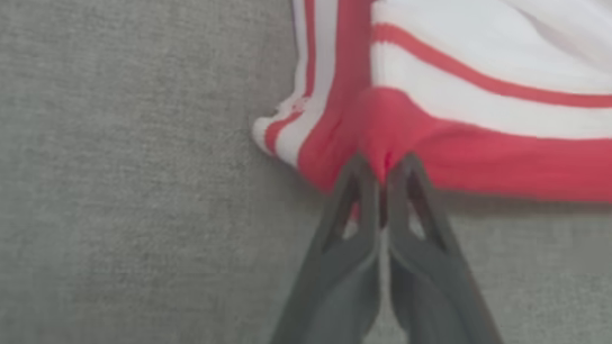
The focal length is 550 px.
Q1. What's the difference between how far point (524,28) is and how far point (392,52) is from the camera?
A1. 26 millimeters.

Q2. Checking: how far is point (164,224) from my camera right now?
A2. 129 millimeters.

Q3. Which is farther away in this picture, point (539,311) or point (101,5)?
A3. Point (539,311).

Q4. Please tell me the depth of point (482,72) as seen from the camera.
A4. 144 millimeters.

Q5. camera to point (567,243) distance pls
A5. 172 millimeters.

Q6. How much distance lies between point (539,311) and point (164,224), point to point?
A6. 109 millimeters.

